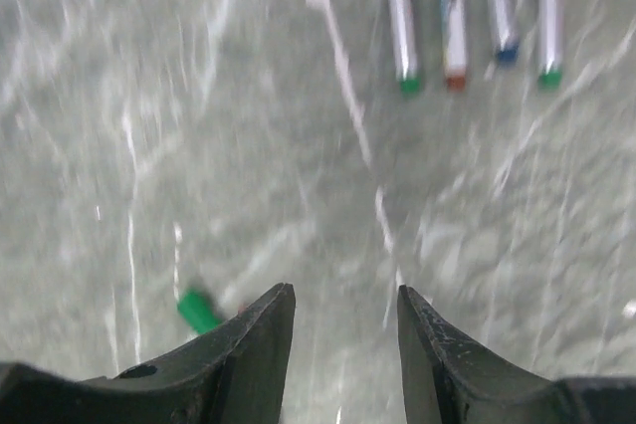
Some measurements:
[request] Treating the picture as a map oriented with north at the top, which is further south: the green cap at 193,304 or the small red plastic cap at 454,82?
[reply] The green cap.
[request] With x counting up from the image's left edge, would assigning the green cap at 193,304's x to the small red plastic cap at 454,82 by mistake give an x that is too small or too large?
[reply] Too small.
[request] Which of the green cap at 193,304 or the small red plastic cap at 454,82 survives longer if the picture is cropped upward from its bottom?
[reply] The small red plastic cap.
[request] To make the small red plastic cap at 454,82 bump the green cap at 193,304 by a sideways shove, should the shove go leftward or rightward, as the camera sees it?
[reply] Leftward.
